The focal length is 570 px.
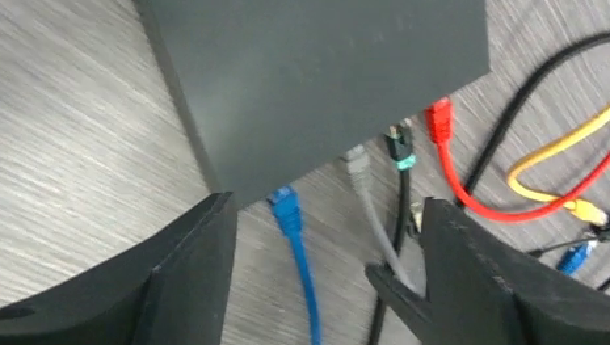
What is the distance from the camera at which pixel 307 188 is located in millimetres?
297

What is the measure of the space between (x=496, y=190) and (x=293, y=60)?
0.696 ft

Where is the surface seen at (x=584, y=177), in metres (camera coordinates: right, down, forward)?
(0.223, 0.004, 0.438)

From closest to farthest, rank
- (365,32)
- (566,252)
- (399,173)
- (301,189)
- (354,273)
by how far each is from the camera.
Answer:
1. (365,32)
2. (301,189)
3. (399,173)
4. (354,273)
5. (566,252)

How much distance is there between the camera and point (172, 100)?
9.46 inches

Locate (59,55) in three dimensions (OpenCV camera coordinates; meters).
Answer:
(-0.090, -0.043, 0.211)

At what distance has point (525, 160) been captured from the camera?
0.38 meters

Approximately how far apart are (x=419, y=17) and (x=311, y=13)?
60 millimetres

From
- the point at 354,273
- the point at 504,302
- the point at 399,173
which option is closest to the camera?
the point at 504,302

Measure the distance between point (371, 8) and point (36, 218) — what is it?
0.16 m

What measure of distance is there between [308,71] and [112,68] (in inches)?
3.10

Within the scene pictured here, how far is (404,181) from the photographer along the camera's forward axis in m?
0.32

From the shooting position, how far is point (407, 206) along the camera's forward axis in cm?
32.6

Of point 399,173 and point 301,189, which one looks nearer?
point 301,189

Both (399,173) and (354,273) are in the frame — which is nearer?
(399,173)

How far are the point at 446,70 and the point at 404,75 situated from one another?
0.03 meters

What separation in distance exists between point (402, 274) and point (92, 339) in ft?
0.98

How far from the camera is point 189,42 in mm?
208

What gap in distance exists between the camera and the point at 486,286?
87mm

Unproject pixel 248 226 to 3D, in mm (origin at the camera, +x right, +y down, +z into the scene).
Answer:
(-27, 26, 287)

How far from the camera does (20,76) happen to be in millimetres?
208

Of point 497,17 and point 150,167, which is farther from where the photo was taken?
point 497,17

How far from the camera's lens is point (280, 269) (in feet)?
1.01
